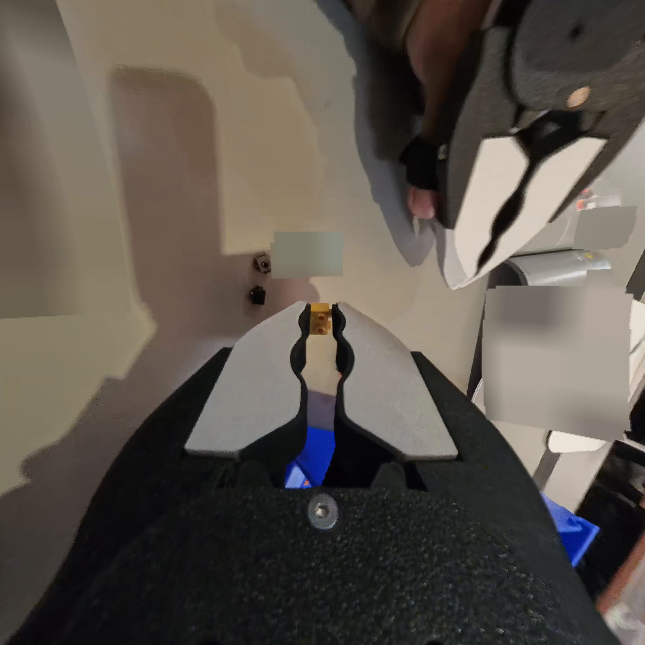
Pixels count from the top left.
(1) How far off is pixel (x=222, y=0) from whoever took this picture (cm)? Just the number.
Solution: 13.8
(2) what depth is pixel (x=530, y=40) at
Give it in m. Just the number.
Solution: 0.089
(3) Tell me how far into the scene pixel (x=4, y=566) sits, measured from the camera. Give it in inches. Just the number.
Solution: 6.9
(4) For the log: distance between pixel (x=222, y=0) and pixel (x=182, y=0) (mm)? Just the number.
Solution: 19
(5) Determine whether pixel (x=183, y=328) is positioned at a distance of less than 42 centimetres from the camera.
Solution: yes
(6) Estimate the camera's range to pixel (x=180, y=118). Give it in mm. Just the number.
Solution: 145
